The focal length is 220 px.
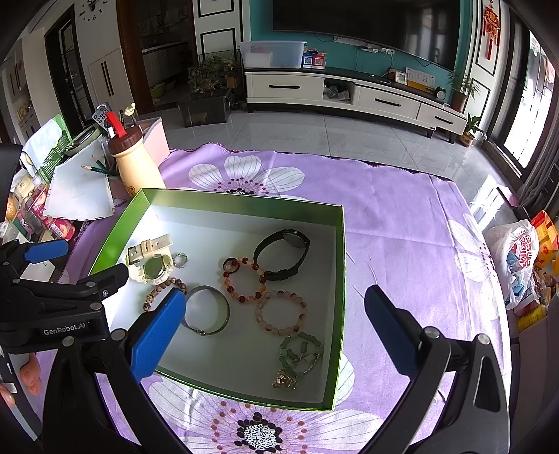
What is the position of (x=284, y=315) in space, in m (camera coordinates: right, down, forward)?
(0.009, 0.100, 0.229)

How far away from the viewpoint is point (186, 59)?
8.046ft

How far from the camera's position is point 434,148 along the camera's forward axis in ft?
4.551

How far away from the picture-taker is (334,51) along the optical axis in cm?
132.2

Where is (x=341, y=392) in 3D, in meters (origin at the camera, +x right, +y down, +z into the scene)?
(0.070, 0.176, 0.172)

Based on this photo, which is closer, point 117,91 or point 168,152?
point 168,152

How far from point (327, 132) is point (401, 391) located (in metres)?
1.541

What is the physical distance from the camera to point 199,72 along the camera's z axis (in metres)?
1.364

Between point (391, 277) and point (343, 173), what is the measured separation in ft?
0.727

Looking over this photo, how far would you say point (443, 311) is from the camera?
0.705ft

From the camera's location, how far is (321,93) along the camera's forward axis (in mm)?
1415

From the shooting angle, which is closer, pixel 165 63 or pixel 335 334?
pixel 335 334

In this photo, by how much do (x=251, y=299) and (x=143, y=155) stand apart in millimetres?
276

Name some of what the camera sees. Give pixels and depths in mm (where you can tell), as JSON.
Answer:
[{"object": "black watch", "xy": [283, 251], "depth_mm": 281}, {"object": "red bead bracelet", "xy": [244, 279]}, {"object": "cream watch", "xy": [152, 260]}, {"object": "green box", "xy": [244, 204], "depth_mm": 257}, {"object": "pink bead bracelet", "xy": [281, 312]}, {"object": "metal bangle", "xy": [206, 310]}]

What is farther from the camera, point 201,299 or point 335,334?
point 201,299

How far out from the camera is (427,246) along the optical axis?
0.931ft

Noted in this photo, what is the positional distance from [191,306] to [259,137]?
134.6 centimetres

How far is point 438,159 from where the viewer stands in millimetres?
1298
